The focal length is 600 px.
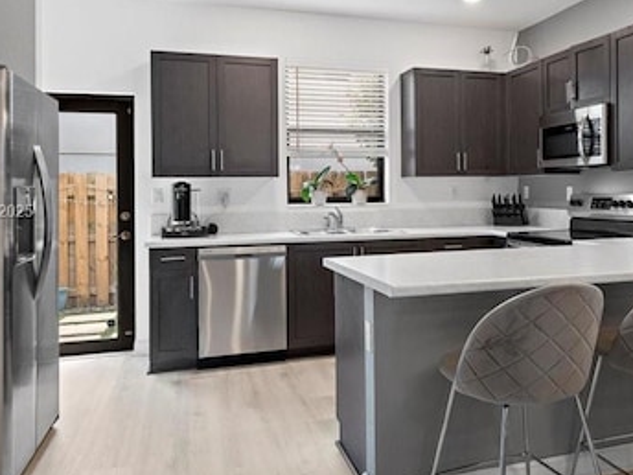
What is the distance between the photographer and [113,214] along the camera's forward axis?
5012mm

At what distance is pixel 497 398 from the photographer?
191 centimetres

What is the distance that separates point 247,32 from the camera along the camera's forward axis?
16.6 feet

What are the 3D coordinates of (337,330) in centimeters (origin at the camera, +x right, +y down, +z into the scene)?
(11, 45, 293)

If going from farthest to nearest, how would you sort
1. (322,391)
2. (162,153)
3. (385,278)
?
(162,153) > (322,391) > (385,278)

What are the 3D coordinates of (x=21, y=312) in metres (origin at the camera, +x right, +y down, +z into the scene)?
(-1.24, 0.31, 2.74)

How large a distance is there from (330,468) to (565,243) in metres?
2.28

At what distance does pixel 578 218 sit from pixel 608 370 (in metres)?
2.17

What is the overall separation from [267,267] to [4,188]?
2.17 m

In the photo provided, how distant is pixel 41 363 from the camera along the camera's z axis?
308cm

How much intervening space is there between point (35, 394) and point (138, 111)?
259cm

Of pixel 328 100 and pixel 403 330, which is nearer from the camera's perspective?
pixel 403 330

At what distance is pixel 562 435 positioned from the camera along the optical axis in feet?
8.30

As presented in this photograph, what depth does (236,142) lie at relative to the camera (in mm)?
4795

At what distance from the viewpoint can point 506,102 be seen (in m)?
5.18

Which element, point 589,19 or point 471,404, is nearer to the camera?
point 471,404

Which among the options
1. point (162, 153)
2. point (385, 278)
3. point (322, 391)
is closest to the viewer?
point (385, 278)

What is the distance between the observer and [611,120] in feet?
12.4

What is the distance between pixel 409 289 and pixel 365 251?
267cm

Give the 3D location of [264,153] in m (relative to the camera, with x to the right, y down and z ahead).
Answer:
(-0.40, -0.68, 4.86)

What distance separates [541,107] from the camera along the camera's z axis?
15.2 ft

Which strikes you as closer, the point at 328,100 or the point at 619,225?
the point at 619,225

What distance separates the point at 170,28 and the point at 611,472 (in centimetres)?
439
